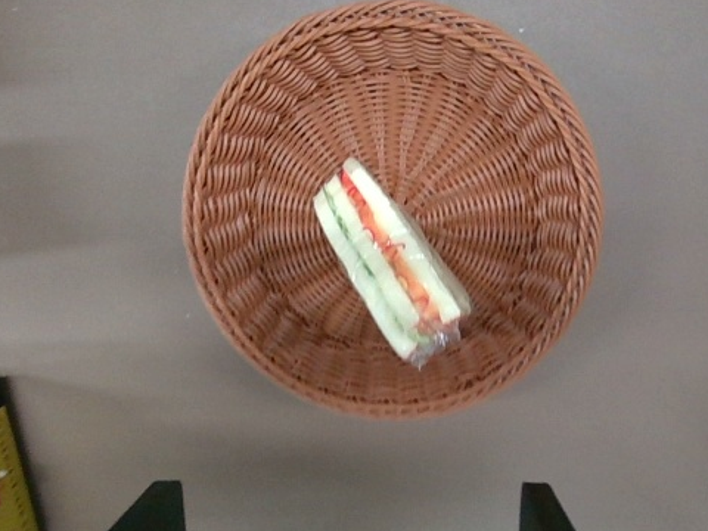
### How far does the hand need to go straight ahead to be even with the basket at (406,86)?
About 27.7 centimeters

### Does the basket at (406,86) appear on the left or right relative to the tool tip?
Right

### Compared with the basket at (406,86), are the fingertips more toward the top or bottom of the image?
Bottom

